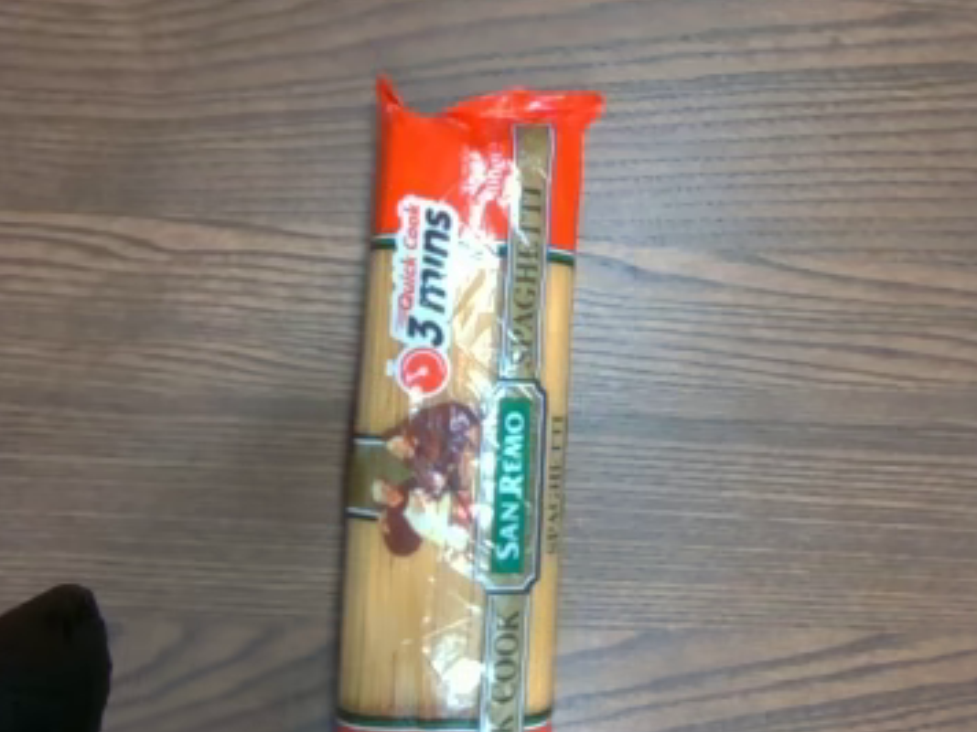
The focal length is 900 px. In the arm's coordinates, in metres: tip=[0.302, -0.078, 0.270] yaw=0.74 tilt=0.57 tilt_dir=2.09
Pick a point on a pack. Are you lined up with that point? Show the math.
Pack: at (467, 459)
Going straight down, the gripper lands at: (455, 474)
Error right in the picture ≈ 0.005 m
Error up in the picture ≈ 0.005 m
Picture right, in the arm's axes = (cos(yaw), sin(yaw)) = (cos(0.74), sin(0.74)) = (0.738, 0.674)
Picture up, in the arm's axes = (-sin(yaw), cos(yaw)) = (-0.674, 0.738)
Move = error right * picture right + error up * picture up = 0.005 * (0.738, 0.674) + 0.005 * (-0.674, 0.738) = (0.000, 0.007) m
Goal = tip + move = (0.302, -0.078) + (0.000, 0.007) = (0.302, -0.071) m
Length of the move = sqrt(0.000^2 + 0.007^2) = 0.007 m
Lined up (within 0.02 m)? 0.007 < 0.02, so yes
